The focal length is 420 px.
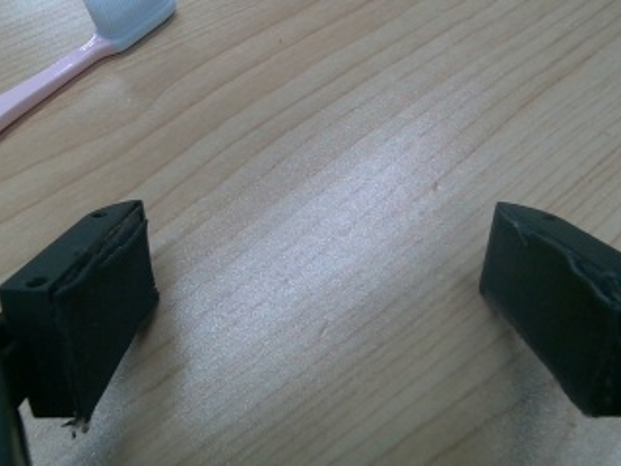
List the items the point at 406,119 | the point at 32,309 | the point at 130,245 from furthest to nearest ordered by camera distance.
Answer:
the point at 406,119, the point at 130,245, the point at 32,309

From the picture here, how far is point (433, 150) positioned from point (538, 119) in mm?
36

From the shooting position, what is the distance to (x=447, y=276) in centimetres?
10.9

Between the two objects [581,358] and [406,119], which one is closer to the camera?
[581,358]

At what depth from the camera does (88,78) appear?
0.128m

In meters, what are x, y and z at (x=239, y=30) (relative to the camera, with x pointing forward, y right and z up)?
(0.141, -0.024, 0.068)

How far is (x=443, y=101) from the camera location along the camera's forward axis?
0.133 metres

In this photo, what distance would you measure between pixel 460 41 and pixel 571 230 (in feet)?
0.293

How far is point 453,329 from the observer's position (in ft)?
0.338

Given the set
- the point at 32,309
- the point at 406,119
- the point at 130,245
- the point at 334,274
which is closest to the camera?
the point at 32,309

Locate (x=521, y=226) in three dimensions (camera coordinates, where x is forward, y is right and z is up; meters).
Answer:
(0.084, 0.041, 0.001)

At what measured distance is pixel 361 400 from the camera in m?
0.095

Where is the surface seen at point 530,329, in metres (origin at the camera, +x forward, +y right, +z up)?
(0.083, 0.043, -0.019)

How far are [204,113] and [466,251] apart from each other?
84mm

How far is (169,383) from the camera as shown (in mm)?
94

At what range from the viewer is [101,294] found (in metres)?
0.071

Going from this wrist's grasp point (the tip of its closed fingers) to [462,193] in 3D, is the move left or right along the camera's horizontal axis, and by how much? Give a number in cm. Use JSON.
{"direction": "right", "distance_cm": 3.8}

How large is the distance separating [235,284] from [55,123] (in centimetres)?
7.5

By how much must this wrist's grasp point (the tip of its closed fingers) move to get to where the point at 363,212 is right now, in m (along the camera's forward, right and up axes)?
(0.003, 0.010, 0.008)

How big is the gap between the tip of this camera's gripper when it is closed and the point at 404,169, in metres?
0.031

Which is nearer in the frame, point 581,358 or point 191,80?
point 581,358

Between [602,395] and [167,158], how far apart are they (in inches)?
4.36

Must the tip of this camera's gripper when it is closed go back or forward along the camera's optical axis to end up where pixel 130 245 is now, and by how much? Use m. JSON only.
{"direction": "back", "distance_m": 0.030}

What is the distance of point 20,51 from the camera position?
0.432 ft

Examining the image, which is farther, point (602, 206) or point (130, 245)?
point (602, 206)

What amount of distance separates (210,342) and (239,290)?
0.014 metres

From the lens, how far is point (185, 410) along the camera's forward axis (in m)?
0.091
